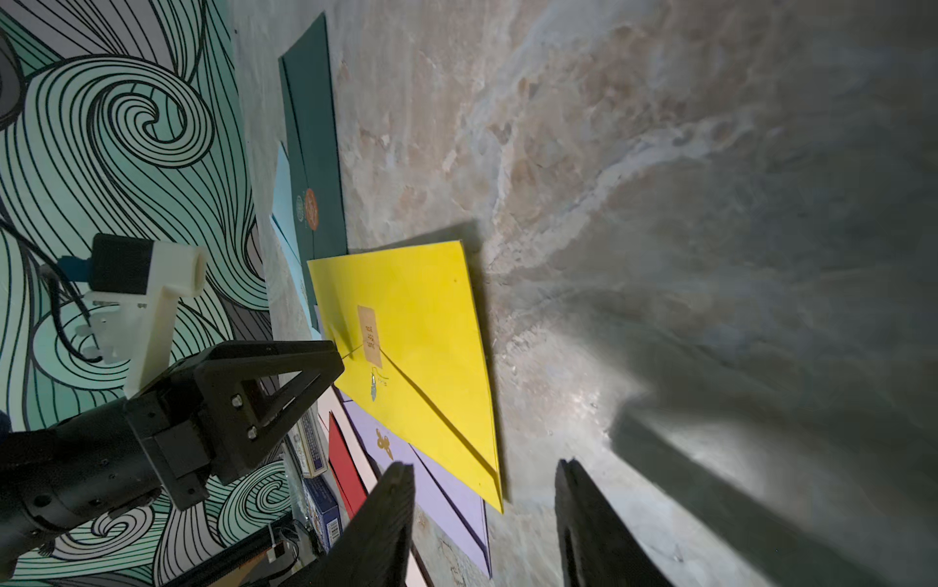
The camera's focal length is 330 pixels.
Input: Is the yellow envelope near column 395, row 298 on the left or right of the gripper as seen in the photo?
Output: The yellow envelope near column 395, row 298 is positioned to the gripper's left.
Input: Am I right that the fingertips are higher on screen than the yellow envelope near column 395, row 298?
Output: No.
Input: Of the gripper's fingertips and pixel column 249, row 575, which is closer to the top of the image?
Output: The gripper's fingertips are closer to the top edge than pixel column 249, row 575.
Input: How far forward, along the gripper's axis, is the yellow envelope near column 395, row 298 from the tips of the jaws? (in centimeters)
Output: The approach-axis offset between the TCP and the yellow envelope near column 395, row 298 is 9.6 cm.
